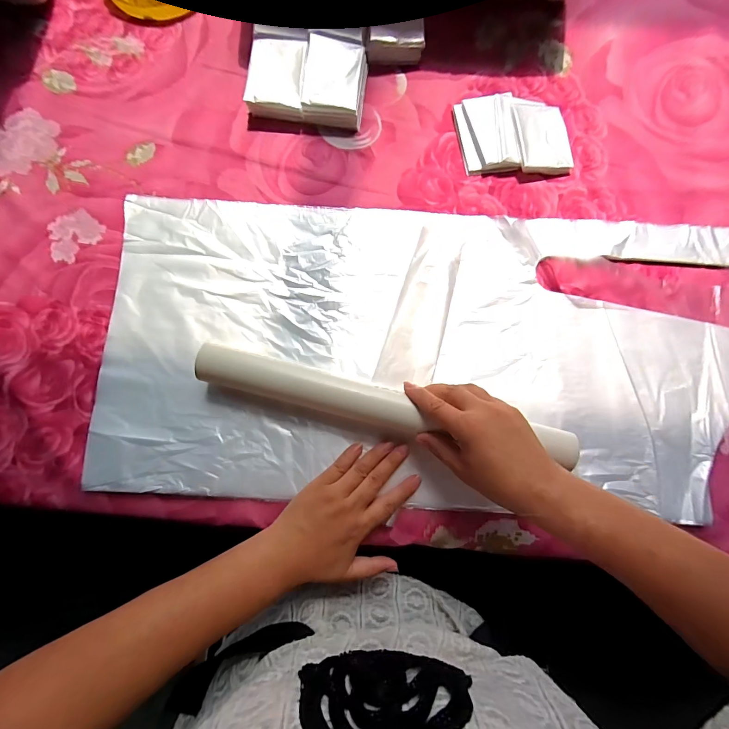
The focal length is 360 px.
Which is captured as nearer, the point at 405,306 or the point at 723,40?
the point at 405,306

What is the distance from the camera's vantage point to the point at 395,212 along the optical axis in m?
0.389

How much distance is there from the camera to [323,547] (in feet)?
1.038

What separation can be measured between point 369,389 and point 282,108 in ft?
1.089

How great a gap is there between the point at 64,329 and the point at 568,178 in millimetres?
567

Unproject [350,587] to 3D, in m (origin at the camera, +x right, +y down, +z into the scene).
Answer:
(-0.014, 0.231, 0.370)

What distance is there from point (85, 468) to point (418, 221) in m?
0.414

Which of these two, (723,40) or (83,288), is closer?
(83,288)

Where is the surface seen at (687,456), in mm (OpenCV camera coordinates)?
(317, 90, 351)

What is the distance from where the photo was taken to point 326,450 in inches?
13.96

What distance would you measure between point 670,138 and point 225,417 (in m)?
0.587

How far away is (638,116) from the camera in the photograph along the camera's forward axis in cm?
41.7

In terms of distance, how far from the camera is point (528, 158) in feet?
1.270

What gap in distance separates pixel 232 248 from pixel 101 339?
0.543ft

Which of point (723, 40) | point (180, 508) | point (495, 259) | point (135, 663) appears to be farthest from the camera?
point (723, 40)

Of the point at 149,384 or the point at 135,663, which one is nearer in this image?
the point at 135,663

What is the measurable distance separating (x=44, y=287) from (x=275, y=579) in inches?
14.79

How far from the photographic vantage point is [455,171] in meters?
0.404

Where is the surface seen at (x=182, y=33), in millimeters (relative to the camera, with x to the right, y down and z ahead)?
(-214, -390, 422)

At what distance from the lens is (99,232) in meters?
0.387

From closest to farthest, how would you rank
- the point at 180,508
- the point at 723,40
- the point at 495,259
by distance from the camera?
1. the point at 180,508
2. the point at 495,259
3. the point at 723,40

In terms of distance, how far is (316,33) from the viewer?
0.398 meters

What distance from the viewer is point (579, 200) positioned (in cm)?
39.9
